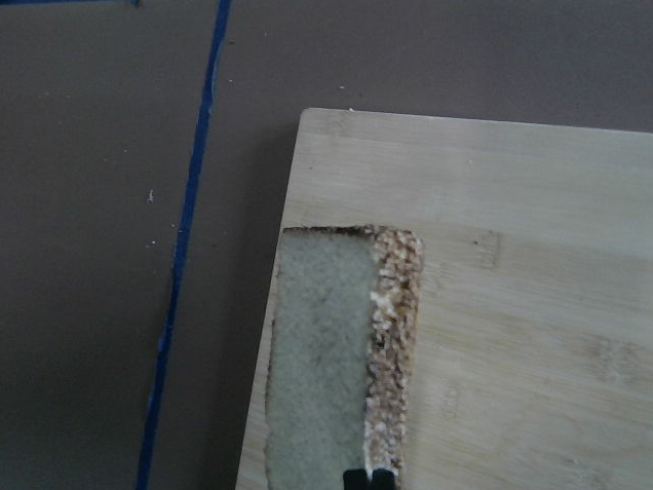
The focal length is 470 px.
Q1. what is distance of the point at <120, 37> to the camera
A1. About 394 mm.

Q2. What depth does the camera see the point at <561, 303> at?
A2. About 240 mm.

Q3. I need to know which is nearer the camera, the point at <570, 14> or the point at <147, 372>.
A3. The point at <570, 14>.

